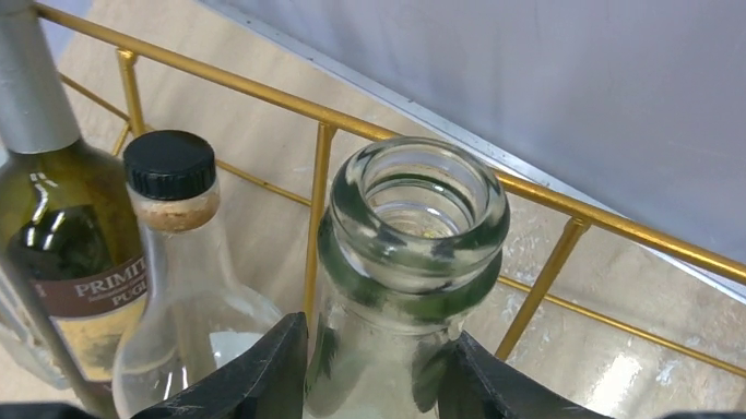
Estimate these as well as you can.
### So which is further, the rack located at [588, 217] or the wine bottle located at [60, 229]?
The wine bottle.

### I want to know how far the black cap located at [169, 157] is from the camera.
15.1 cm.

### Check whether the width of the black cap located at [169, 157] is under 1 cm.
No.

